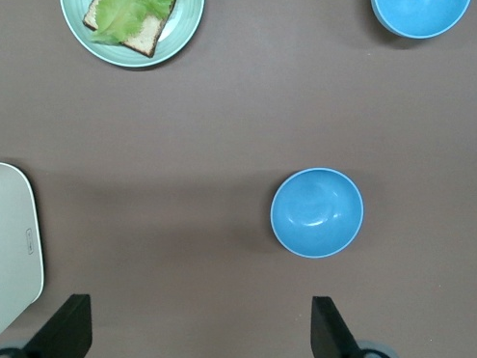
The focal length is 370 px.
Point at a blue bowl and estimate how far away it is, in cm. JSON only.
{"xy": [316, 207], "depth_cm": 58.2}
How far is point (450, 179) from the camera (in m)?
0.587
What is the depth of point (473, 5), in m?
0.546
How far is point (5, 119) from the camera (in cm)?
56.3
